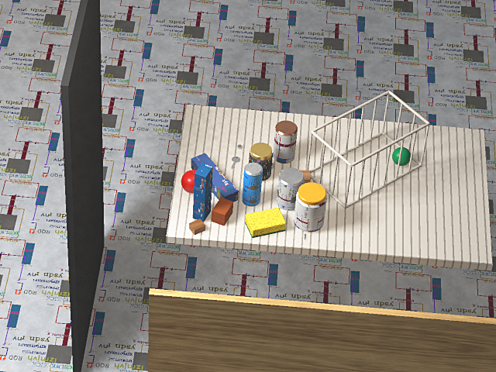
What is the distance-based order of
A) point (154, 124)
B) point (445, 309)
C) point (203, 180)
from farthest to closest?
point (154, 124), point (445, 309), point (203, 180)

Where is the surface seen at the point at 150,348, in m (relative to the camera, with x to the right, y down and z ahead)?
(-0.262, 0.437, 4.129)

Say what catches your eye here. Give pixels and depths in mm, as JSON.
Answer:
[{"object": "box", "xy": [202, 191], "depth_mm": 4296}]

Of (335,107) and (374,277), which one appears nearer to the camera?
(374,277)

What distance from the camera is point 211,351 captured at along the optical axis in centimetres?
412.1

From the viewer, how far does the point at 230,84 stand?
5.84 metres

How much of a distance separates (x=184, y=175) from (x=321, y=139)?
1.343 feet

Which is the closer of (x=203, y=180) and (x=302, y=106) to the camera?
(x=203, y=180)

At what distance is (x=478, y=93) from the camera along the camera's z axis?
5.88 m

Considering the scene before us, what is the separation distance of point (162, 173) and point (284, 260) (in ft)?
1.92

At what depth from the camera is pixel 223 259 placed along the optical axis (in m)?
5.20

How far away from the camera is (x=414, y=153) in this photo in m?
4.63

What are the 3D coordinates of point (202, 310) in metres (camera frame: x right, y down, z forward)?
(-0.118, 0.325, 4.004)

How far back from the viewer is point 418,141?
4.67 m

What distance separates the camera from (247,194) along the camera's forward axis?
14.435 feet

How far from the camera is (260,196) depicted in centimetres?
442.2

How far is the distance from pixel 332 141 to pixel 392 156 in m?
0.20

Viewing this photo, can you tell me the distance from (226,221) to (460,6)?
7.386 feet
